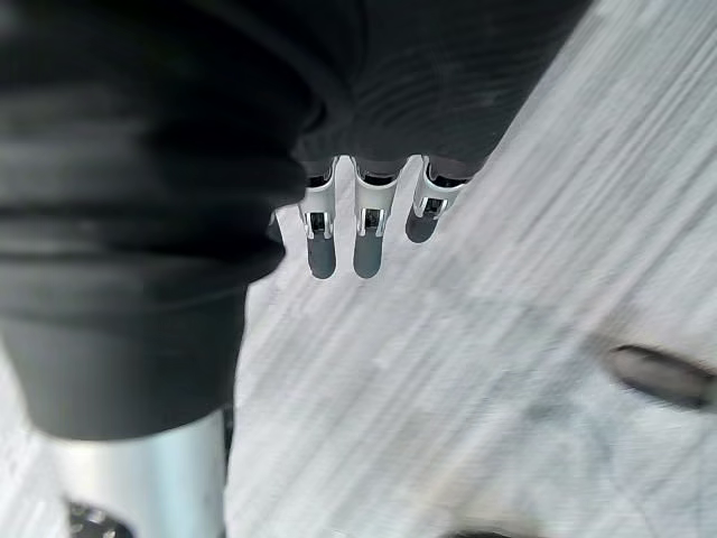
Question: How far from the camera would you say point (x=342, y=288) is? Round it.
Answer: About 66 cm

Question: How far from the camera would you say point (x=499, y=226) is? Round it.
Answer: About 54 cm

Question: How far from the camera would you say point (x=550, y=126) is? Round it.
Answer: About 53 cm

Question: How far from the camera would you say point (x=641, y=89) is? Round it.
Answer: About 47 cm

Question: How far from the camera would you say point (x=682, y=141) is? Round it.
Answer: About 45 cm

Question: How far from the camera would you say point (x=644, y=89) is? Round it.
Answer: About 47 cm

